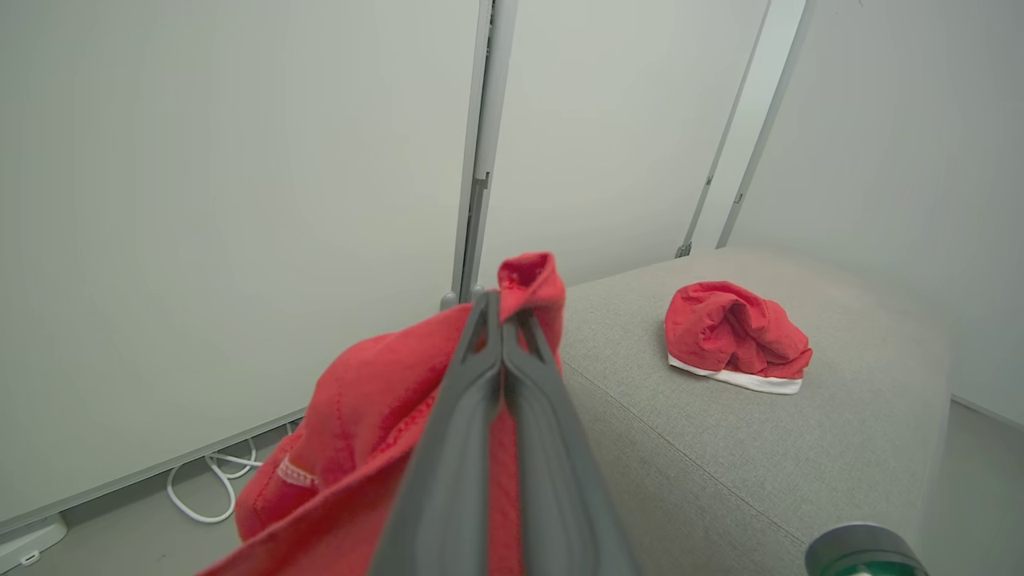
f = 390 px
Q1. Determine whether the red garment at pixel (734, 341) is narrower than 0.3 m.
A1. yes

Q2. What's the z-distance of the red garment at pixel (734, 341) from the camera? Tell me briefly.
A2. Somewhere near 0.485 m.

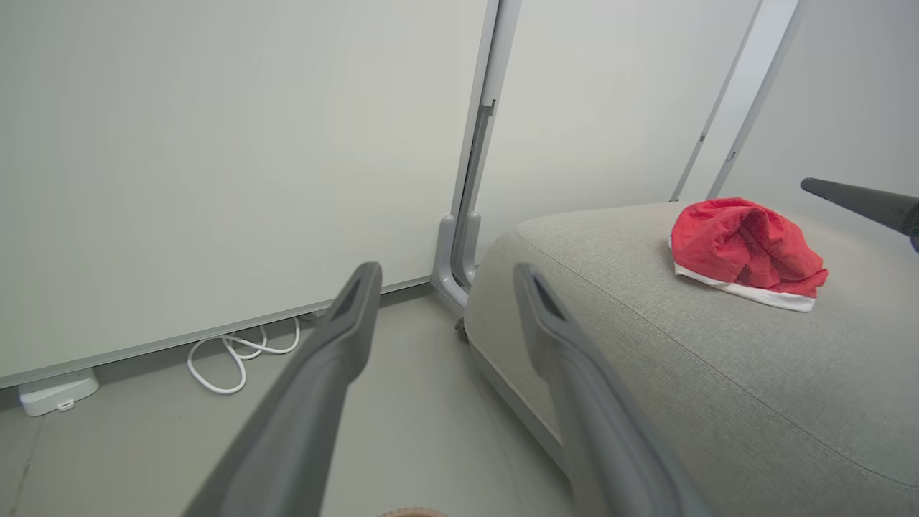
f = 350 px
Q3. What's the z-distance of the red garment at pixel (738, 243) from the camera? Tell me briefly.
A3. Somewhere near 0.413 m.

